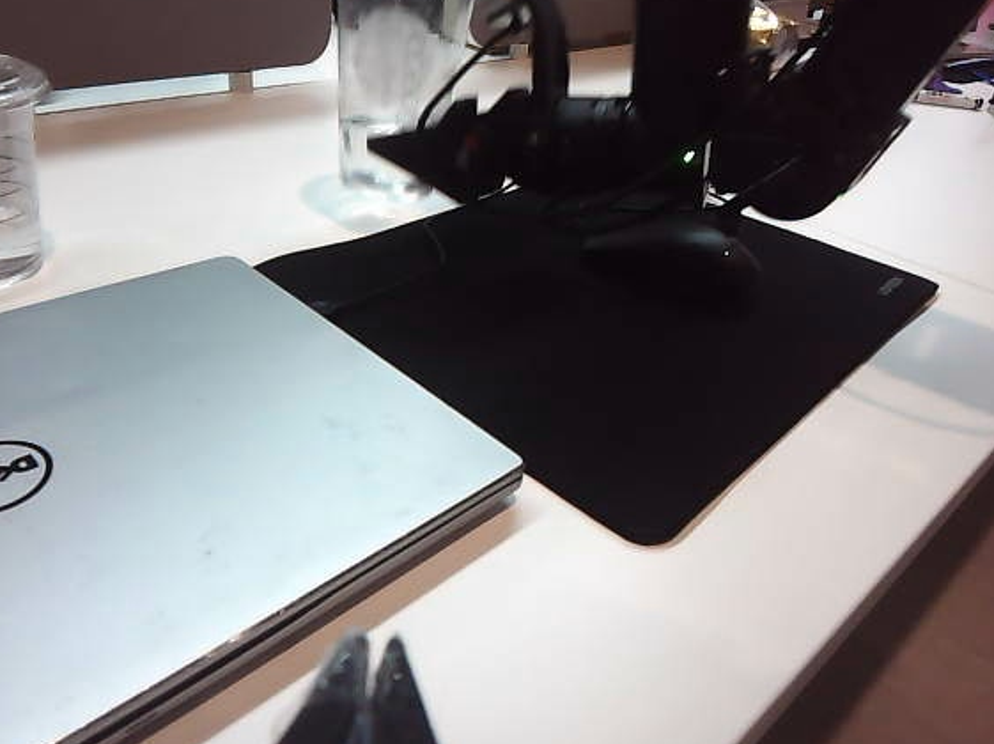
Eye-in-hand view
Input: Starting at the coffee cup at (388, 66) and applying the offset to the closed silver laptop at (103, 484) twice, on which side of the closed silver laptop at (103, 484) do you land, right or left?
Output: Left.
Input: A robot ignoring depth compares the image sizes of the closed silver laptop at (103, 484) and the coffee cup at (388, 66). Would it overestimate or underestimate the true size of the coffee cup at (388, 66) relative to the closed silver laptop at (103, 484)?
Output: Underestimate.
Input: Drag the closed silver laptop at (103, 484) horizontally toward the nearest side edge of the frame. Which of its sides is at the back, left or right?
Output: Right.
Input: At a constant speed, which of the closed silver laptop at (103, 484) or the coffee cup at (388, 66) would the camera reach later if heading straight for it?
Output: The coffee cup.
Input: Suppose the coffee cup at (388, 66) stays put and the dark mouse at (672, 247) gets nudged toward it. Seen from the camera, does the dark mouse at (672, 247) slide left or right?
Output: Left.
